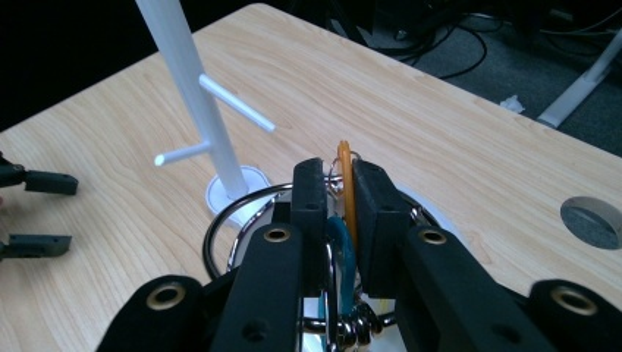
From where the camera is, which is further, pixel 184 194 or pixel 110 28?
pixel 110 28

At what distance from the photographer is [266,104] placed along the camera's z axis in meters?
0.381

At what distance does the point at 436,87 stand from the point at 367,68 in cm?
8.9

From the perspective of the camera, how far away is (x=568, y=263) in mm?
242

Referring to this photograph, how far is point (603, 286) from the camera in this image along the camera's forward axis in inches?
9.08

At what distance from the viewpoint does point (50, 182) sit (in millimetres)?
303

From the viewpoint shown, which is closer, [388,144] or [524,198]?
[524,198]

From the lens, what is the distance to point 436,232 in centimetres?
7.5

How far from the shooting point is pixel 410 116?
13.78 inches

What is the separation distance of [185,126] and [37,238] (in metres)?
0.173

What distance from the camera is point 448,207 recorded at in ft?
0.917

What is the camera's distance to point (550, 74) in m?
1.355

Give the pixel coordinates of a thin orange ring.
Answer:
(348, 185)

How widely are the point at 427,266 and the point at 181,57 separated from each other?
0.562 ft

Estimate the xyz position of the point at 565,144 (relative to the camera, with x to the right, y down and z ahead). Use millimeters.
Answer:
(251, -31, 311)

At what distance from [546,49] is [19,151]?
6.160 feet

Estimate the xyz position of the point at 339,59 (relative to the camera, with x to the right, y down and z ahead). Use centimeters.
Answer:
(3.9, -15.5, 42.3)

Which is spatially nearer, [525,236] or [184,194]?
[525,236]
